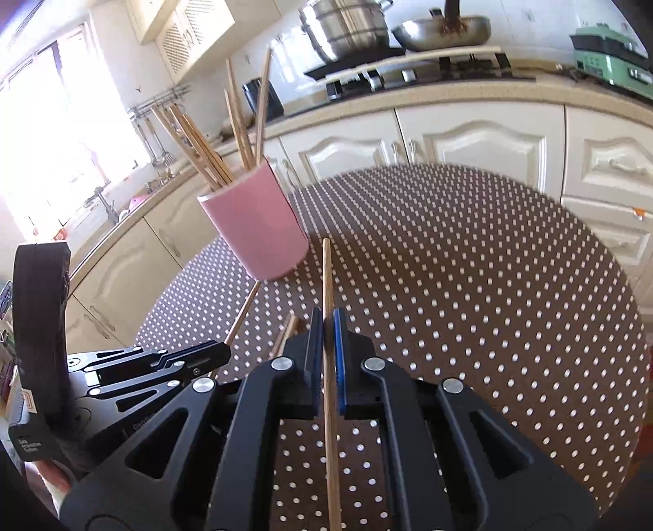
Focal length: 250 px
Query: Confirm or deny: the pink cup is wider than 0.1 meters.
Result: No
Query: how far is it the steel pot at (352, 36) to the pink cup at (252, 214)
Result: 0.746 meters
